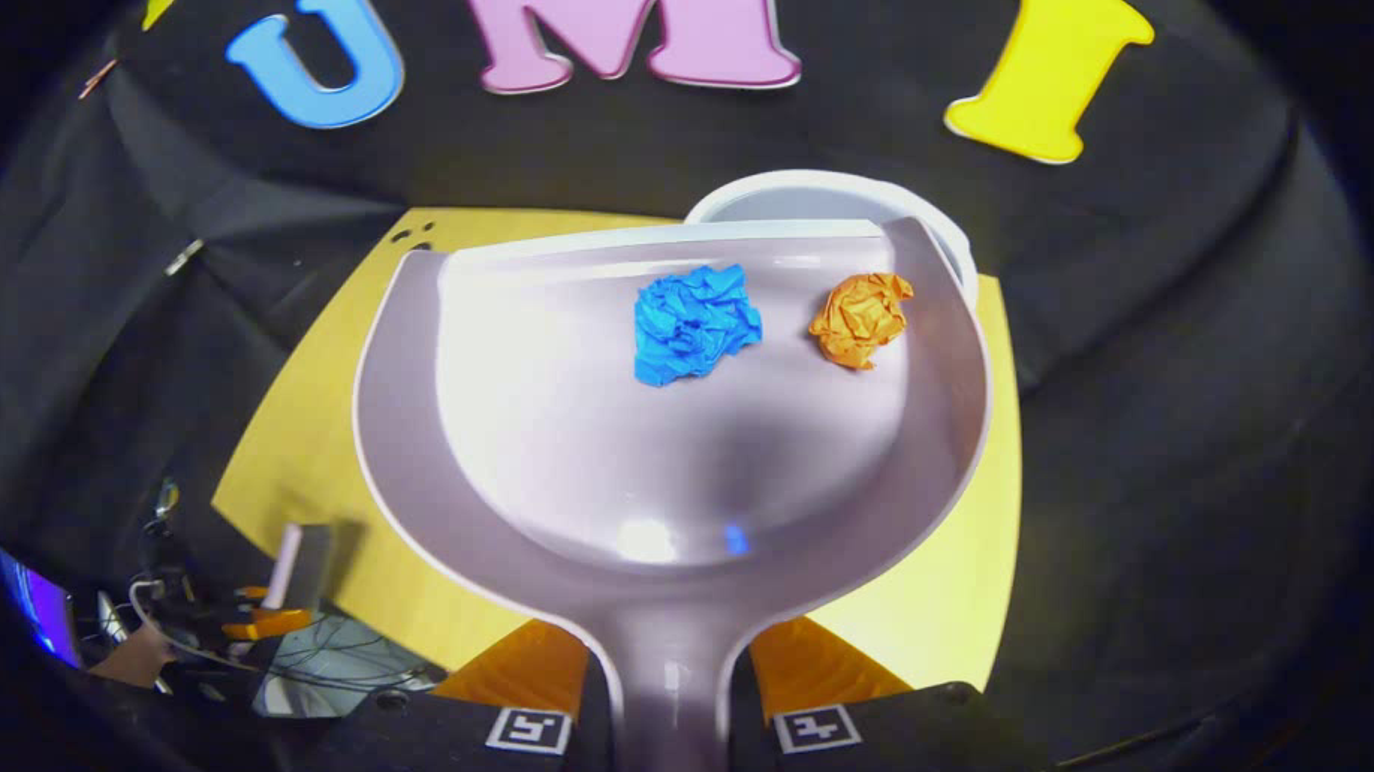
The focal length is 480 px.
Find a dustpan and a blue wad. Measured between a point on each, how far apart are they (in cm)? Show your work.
Dustpan: at (665, 431), depth ≈ 16.2 cm
Blue wad: at (695, 323), depth ≈ 16.7 cm
Offset in the image plane ≈ 4.4 cm
Depth offset = 16.7 - 16.2 = 0.5 cm
Distance = √(offset in the image plane² + depth offset²) = √(4.4² + 0.5²) = 4.4 cm
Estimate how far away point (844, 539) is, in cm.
13.0
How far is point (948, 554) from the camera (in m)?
0.256
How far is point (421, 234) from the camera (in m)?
0.504
